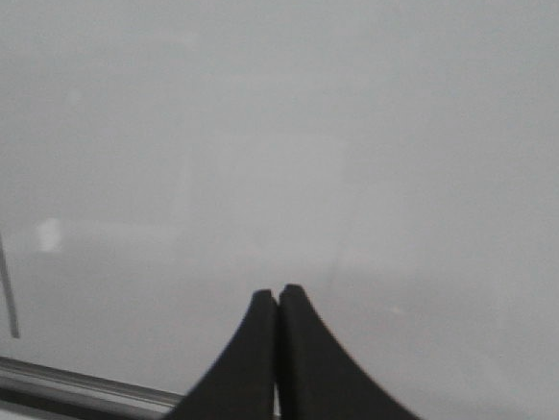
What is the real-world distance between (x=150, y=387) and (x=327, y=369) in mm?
202

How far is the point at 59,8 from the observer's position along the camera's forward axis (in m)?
0.20

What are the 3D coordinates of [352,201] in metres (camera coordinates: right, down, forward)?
(0.030, -0.004, 0.191)

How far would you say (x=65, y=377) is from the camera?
264mm

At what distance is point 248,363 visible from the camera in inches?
3.18

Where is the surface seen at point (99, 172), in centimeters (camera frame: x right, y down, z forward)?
(-8.2, -1.7, 21.5)

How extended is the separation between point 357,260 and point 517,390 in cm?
8.7

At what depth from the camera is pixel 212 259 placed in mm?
213

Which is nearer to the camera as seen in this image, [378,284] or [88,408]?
[378,284]

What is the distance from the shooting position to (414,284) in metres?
0.20

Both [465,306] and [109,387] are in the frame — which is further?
[109,387]

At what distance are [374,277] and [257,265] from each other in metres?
0.05

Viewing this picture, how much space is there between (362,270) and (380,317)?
0.073 ft

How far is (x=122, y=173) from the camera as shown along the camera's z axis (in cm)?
21.2

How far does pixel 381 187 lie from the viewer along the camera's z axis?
0.19 metres

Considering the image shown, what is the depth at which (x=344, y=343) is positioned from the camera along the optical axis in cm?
21.4

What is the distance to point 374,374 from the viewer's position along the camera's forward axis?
0.699ft

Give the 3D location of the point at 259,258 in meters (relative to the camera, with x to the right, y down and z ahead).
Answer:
(-0.009, 0.021, 0.208)

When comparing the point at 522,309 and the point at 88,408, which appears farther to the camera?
the point at 88,408

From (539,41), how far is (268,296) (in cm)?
13.4

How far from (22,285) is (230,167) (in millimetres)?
137
